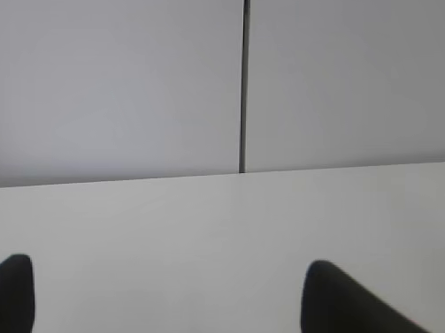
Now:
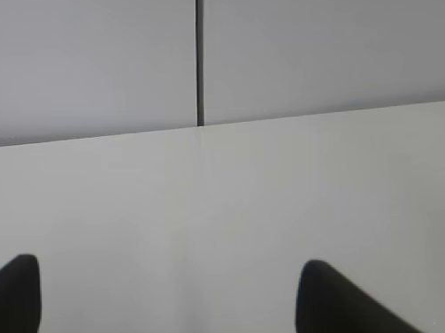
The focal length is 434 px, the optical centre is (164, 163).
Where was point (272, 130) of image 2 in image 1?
[302, 179]
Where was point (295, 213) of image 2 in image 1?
[318, 247]
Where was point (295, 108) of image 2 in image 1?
[322, 161]
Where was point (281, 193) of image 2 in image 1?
[307, 231]
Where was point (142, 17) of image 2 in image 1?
[198, 86]
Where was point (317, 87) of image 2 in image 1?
[341, 145]
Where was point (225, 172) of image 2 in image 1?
[260, 212]
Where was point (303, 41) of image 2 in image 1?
[328, 108]
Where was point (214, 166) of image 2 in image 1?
[252, 207]
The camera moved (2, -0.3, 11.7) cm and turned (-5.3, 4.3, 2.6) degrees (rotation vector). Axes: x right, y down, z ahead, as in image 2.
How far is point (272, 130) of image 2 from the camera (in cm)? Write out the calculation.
Same point in image 1: (302, 179)
Lens distortion: small
Without the rotation = (302, 179) rotated by (5.3, -4.3, -2.6) degrees = (267, 133)
Parallax in x = 267 − 272 = -5 px, too small to triangulate
Estimated depth ≈ 52.7 cm
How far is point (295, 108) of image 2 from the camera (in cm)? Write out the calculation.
Same point in image 1: (322, 161)
Lens distortion: small
Without the rotation = (322, 161) rotated by (5.3, -4.3, -2.6) degrees = (286, 115)
Parallax in x = 286 − 295 = -9 px, too small to triangulate
Estimated depth ≈ 57.4 cm
